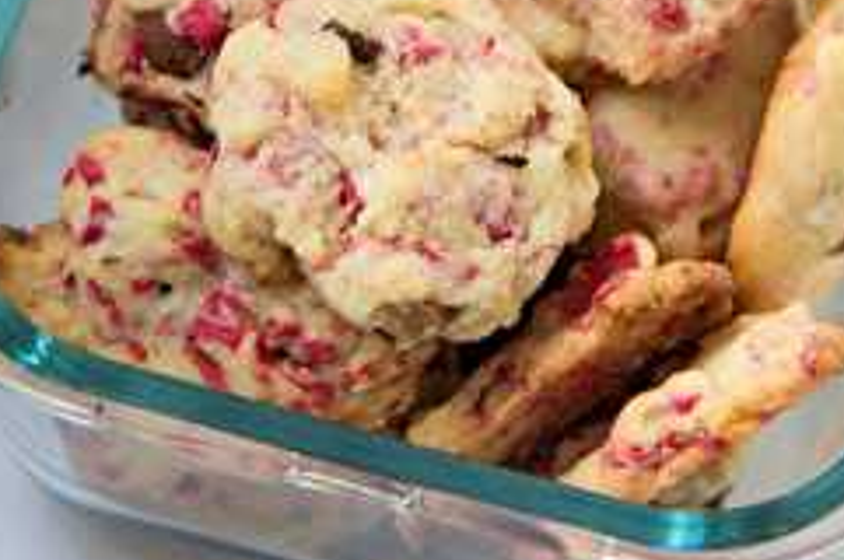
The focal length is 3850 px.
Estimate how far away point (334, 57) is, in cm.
53.9
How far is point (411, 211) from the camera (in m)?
0.531
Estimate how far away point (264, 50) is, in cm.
54.2
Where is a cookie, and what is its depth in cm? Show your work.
Pixel: (190, 292)
Opposite edges: (1, 229), (407, 411)
Size in the image = sqrt((407 - 1)**2 + (411 - 229)**2) = 445 px
True size ~ 6.3 cm
Distance from the camera = focal length * true size / size in the image = 3850 * 6.3 / 445 = 54.5 cm
